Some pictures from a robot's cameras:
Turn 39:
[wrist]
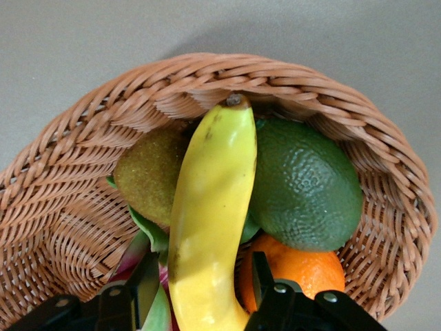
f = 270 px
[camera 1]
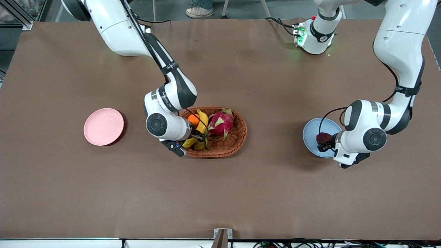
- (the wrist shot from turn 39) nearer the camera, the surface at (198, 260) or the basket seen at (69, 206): the surface at (198, 260)
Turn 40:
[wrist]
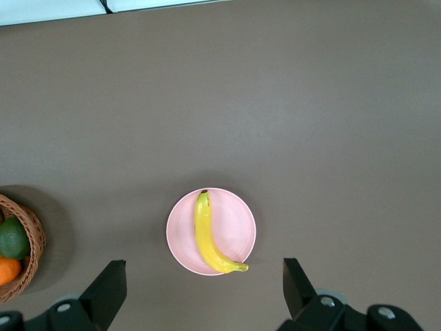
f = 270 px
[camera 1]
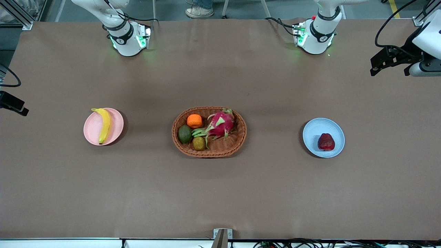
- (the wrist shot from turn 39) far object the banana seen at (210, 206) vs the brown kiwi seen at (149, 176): the brown kiwi
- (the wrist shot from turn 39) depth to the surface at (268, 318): 3.5 inches
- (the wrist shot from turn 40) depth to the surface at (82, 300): 4.5 inches
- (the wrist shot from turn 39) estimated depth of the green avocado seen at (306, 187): 5.2 inches
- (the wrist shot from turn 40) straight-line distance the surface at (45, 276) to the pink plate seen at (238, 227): 18.1 inches
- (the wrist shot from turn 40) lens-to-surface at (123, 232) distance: 23.9 inches
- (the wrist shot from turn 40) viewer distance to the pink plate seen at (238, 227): 23.8 inches
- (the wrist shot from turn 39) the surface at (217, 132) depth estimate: 4.6 inches
